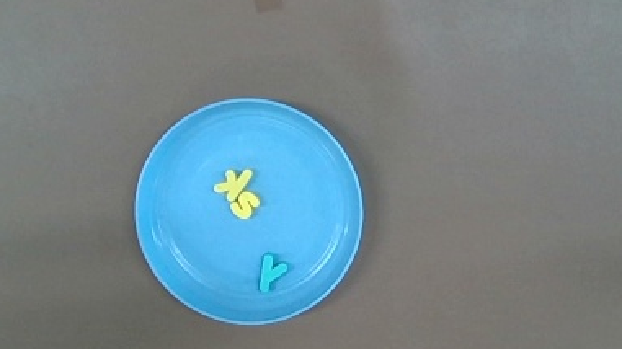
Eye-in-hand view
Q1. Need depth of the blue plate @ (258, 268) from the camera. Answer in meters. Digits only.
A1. 0.567

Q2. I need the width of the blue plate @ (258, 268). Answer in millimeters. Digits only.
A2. 197

